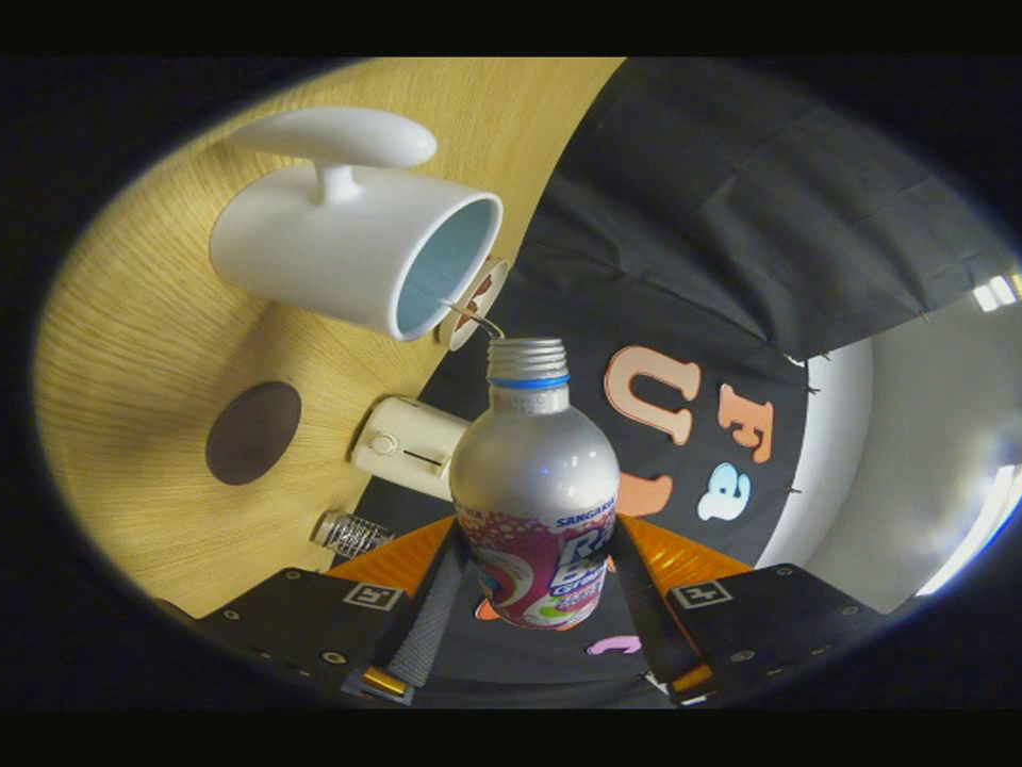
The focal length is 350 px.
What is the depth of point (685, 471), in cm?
87.7
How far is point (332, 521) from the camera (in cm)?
46.1
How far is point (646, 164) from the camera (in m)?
0.563
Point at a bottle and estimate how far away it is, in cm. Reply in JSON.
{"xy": [536, 464], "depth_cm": 10.6}
